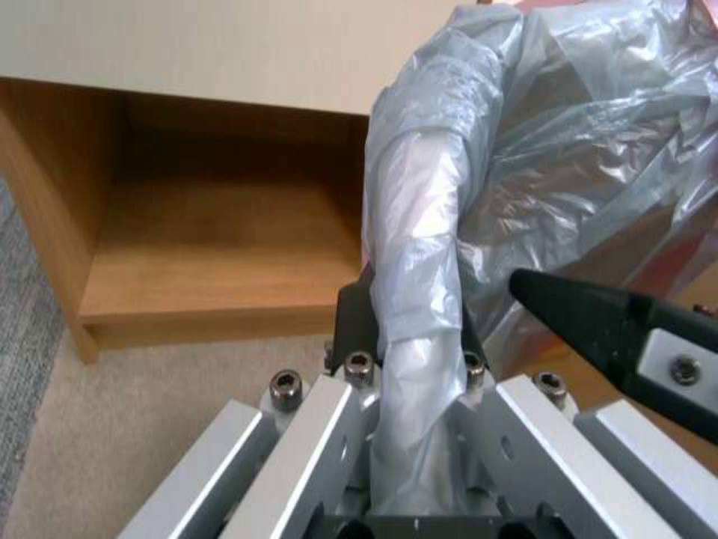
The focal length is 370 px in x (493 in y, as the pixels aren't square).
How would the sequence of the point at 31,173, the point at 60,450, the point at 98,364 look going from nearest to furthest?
1. the point at 31,173
2. the point at 60,450
3. the point at 98,364

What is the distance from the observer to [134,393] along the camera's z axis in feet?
1.397

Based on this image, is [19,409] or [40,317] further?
[40,317]

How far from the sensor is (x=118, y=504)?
0.363 metres

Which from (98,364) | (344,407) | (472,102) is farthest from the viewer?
(98,364)

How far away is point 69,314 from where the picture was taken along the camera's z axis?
0.388 meters

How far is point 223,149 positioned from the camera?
1.979ft

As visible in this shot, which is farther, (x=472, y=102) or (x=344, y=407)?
(x=472, y=102)

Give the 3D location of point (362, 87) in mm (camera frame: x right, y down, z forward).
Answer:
(3, -117, 317)

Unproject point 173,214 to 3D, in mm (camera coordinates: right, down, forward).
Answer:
(-256, -55, 501)

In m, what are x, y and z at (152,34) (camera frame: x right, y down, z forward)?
(-0.148, -0.125, 0.260)

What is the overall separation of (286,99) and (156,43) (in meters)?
0.099

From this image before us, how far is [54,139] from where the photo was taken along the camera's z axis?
348 mm

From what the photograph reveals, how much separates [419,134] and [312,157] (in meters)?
0.549

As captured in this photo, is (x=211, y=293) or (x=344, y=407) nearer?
(x=344, y=407)

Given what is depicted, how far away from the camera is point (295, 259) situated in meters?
0.508

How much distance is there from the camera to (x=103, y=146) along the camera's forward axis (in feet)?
1.538

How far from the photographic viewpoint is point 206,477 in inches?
2.91

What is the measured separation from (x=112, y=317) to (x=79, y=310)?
3.2 cm

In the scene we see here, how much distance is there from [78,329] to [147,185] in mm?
184

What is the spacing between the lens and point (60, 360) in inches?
16.90

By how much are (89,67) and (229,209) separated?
0.895ft

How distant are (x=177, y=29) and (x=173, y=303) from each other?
0.246 m
